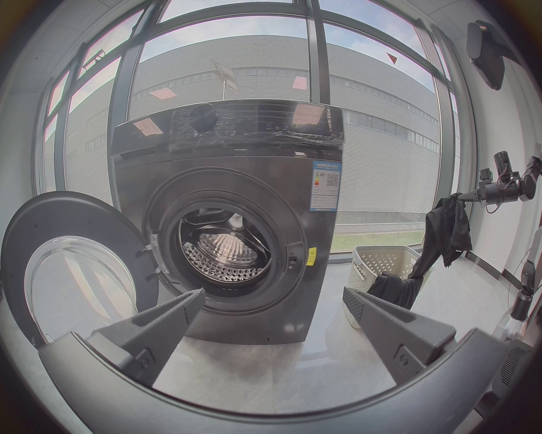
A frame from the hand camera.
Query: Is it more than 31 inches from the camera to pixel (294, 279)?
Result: no
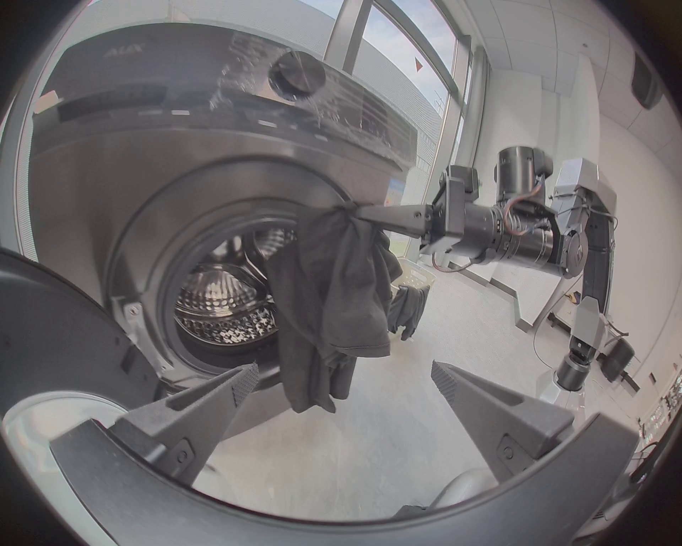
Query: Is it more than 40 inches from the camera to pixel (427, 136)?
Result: yes
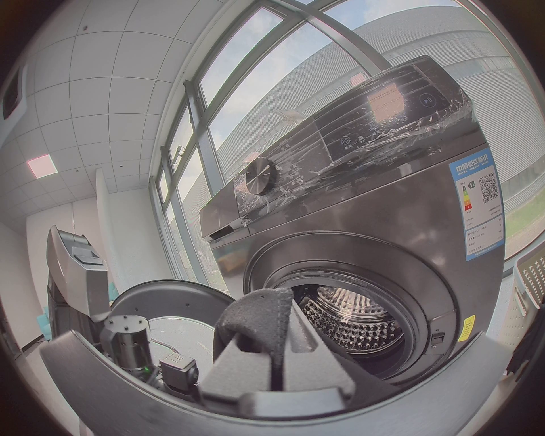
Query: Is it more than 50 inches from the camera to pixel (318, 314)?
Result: no
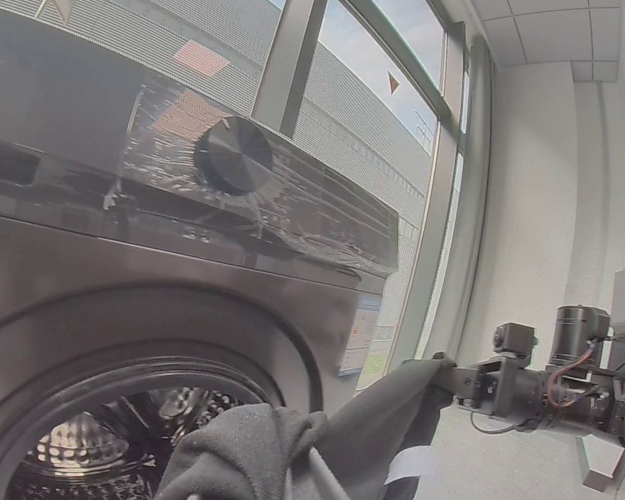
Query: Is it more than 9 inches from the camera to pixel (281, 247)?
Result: yes
